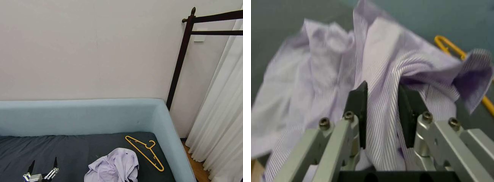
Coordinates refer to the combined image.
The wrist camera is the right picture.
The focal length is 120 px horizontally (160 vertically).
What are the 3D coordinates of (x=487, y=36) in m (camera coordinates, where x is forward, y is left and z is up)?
(0.459, -0.438, 0.155)

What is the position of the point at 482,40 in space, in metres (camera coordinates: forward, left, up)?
(0.470, -0.429, 0.147)

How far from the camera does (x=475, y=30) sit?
1.544ft

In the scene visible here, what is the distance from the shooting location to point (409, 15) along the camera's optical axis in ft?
1.86

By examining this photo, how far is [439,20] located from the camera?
0.52 metres

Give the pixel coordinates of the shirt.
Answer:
(384,68)

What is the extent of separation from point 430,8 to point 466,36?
16.3 cm

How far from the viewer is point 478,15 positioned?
1.484 feet

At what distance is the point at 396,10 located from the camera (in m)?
0.59

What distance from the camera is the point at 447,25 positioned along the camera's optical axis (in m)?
0.51

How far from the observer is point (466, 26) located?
1.573 feet

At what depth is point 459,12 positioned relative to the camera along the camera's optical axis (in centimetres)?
47.5
